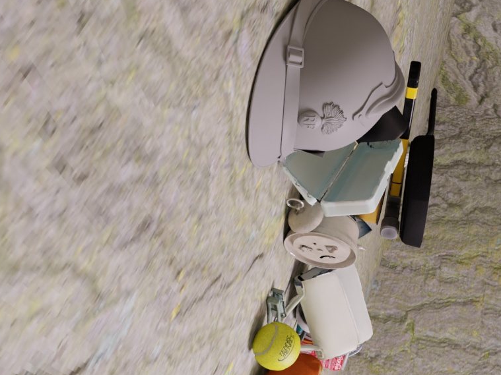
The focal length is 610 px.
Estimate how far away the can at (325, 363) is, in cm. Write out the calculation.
Edge pixels: (300, 342), (345, 365)
True span across the view ≈ 10.0 cm
Span in pixels = √((345 - 300)² + (365 - 342)²) = 51 px
Depth = focal length × true span / span in pixels = 610 × 10.0 / 51 = 119.6 cm
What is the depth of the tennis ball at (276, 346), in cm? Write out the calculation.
Edge pixels: (251, 346), (300, 346)
True span across the view ≈ 6.8 cm
Span in pixels = 300 - 251 = 49 px
Depth = focal length × true span / span in pixels = 610 × 6.8 / 49 = 84.7 cm
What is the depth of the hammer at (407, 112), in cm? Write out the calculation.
Edge pixels: (412, 61), (388, 240)
True span across the view ≈ 31.5 cm
Span in pixels = √((412 - 388)² + (240 - 61)²) = 181 px
Depth = focal length × true span / span in pixels = 610 × 31.5 / 181 = 106.2 cm
